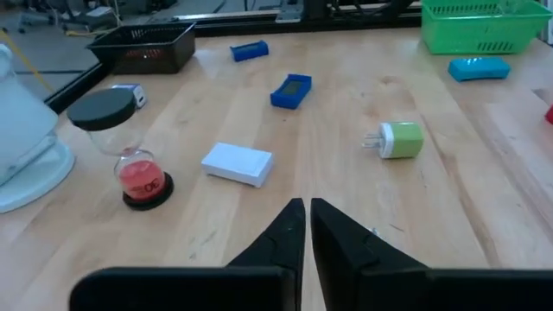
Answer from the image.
Query: To shift a zoomed-in viewing window from the blue block at (x=480, y=67) over to the white block at (x=233, y=162), would the window move right or left?
Result: Left
Query: Sliding the blue block at (x=480, y=67) straight sideways out of the frame, which way is the shorter trip, right or left?
Result: Right
